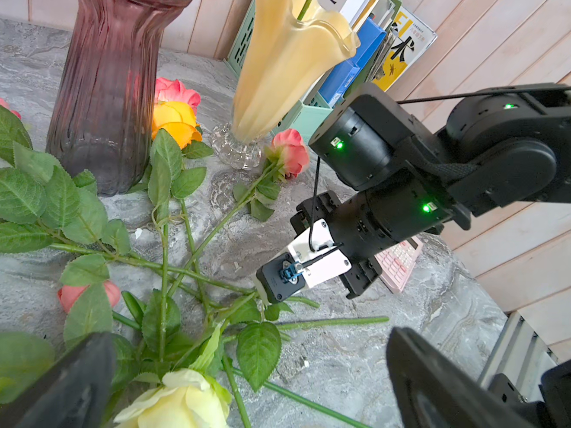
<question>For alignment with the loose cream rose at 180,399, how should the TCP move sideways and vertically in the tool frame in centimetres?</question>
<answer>Left 4.0 cm / down 9.2 cm</answer>
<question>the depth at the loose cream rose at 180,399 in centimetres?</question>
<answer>16.4 cm</answer>
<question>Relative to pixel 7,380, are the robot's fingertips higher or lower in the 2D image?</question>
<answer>Higher</answer>
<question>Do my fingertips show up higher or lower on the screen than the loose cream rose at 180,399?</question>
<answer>Higher</answer>
